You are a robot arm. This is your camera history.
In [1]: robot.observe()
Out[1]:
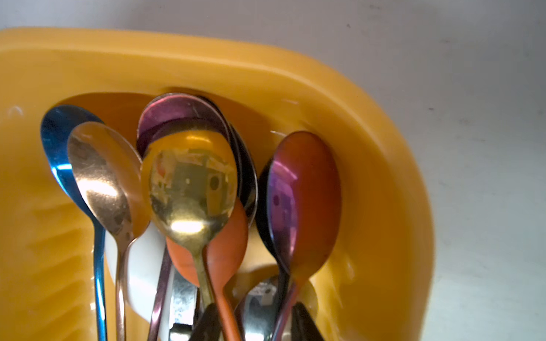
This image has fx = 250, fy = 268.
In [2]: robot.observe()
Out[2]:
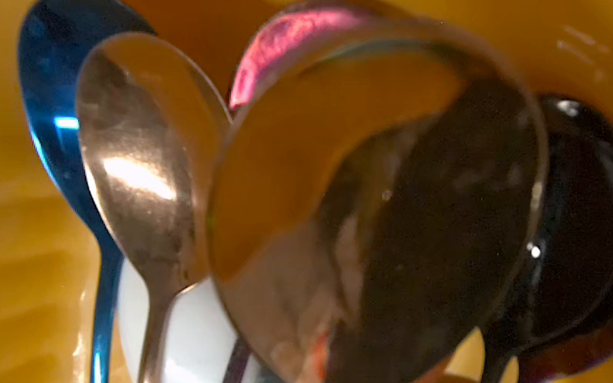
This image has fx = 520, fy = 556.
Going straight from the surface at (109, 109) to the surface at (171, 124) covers 1.2 cm.
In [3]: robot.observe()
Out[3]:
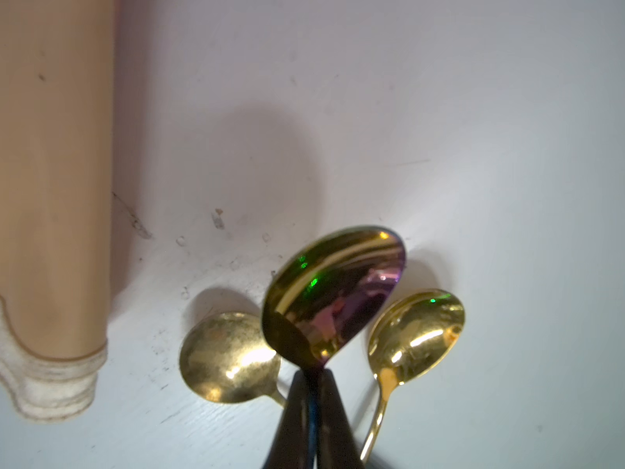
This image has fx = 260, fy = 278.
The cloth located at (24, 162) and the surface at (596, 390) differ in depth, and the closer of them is the cloth located at (24, 162).
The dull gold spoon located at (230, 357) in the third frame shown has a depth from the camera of 11.2 cm.
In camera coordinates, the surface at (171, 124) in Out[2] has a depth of 10.4 cm.
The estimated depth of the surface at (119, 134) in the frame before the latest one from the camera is 10.3 cm.
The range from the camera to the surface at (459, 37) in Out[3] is 10.0 cm.
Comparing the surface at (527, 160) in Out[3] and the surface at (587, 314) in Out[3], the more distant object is the surface at (587, 314) in Out[3].
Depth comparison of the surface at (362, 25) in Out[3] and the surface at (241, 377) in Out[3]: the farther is the surface at (241, 377) in Out[3].
